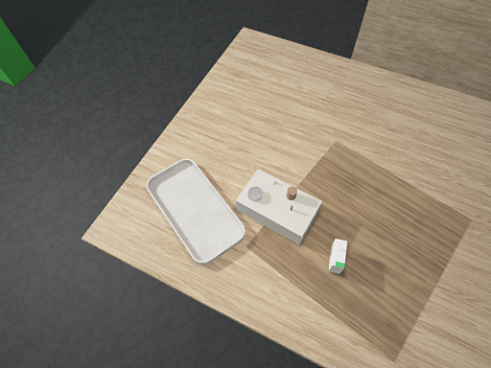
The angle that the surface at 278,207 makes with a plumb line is 90°.
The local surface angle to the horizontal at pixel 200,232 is 0°.
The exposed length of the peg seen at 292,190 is 2.9 cm.
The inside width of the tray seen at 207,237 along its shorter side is 14.1 cm.
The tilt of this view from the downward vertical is 30°.
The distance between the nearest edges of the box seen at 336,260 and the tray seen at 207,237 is 21.6 cm.
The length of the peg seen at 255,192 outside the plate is 1.3 cm.
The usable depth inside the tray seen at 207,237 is 1.6 cm.
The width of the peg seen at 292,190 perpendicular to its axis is 2.4 cm.
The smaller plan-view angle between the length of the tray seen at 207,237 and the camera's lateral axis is 54°.
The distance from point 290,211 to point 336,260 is 15.6 cm.
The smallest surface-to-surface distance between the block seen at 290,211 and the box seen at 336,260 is 6.9 cm.
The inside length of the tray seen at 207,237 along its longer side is 28.6 cm.
